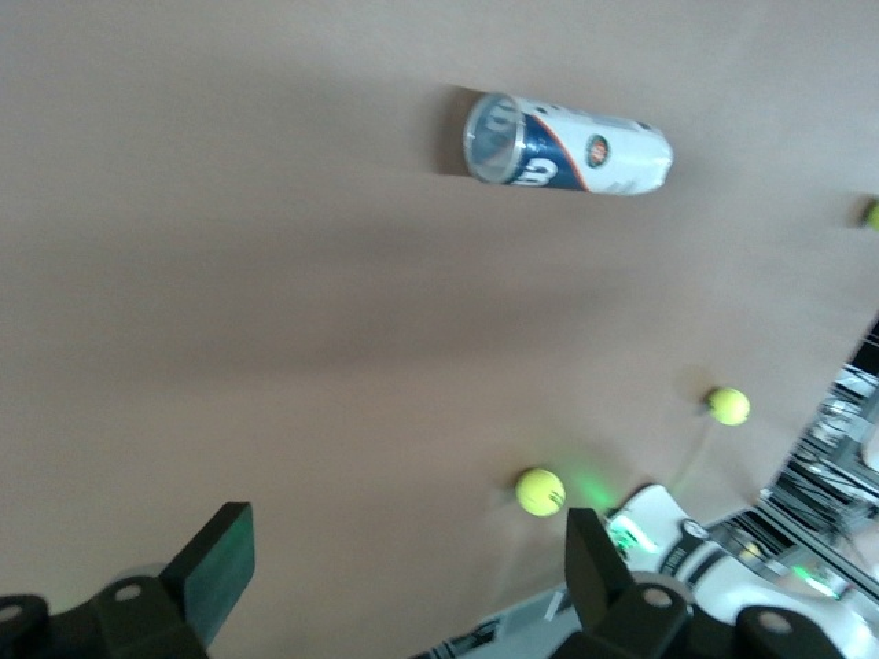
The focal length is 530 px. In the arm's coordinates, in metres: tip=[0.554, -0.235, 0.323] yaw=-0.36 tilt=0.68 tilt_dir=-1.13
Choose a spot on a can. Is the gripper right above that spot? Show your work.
Can: pixel (567, 142)
Where the gripper would land: (213, 230)
Error right in the image ≈ 0.287 m
Error up in the image ≈ 0.045 m
Image right, in the arm's axes = (cos(yaw), sin(yaw)) = (cos(-0.36), sin(-0.36)) = (0.936, -0.352)
Image up, in the arm's axes = (-sin(yaw), cos(yaw)) = (0.352, 0.936)
Move = error right × image right + error up × image up = 0.287 × (0.936, -0.352) + 0.045 × (0.352, 0.936) = (0.284, -0.059) m
New position = tip + move = (0.554, -0.235) + (0.284, -0.059) = (0.838, -0.294) m
Length of the move = √(0.284² + (-0.059)²) = 0.290 m
Lined up (within 0.02 m)? 0.290 ≥ 0.02, so no
